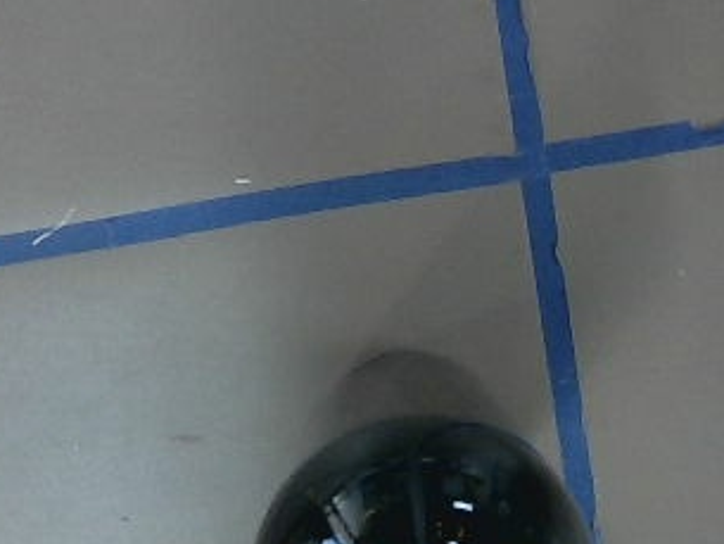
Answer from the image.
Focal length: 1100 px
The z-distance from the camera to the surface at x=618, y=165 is 366 millimetres.
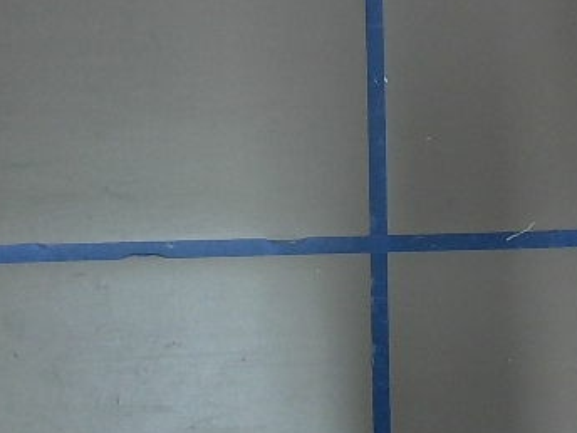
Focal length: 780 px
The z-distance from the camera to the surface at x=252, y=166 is 440 millimetres.
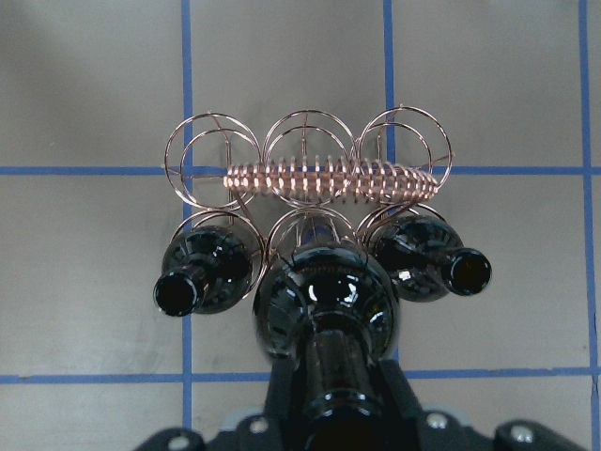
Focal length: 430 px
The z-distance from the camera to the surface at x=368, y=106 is 508 millimetres.
